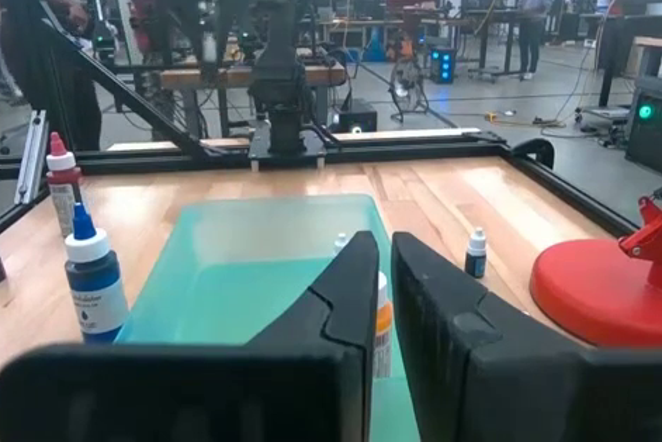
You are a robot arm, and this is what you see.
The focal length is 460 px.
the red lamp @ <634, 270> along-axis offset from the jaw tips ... 25 centimeters
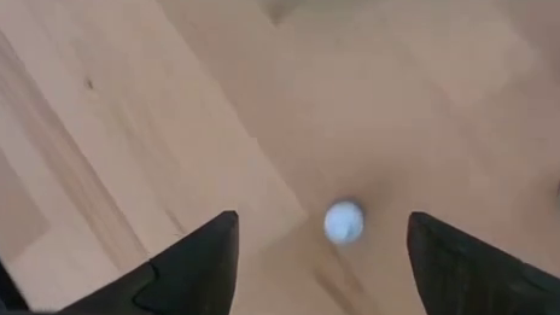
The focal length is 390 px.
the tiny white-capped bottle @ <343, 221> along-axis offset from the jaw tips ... 6 centimeters
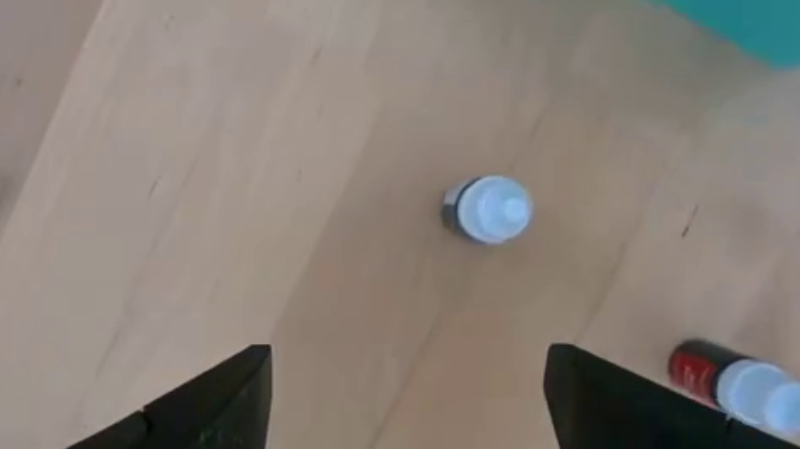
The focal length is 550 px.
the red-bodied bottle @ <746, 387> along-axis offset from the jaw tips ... 4 centimeters
